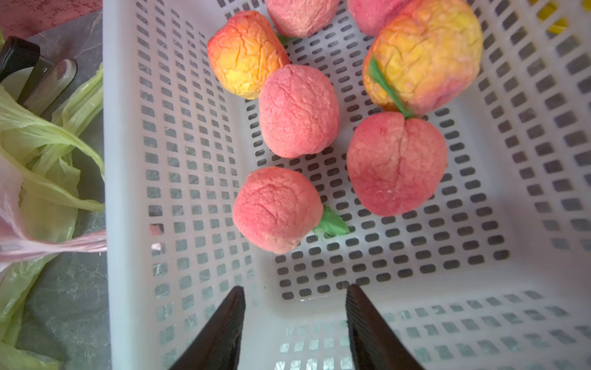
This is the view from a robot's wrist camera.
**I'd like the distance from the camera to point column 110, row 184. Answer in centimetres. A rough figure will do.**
Close to 12 cm.

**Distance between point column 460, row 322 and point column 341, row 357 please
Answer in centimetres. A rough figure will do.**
I get 8 cm.

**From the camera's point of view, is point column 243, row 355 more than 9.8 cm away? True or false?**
True.

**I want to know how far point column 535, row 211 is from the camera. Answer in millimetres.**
It's roughly 126 mm from the lens.

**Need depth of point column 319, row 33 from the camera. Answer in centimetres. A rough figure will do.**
Maybe 20 cm.

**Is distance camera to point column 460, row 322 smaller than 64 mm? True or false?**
False.

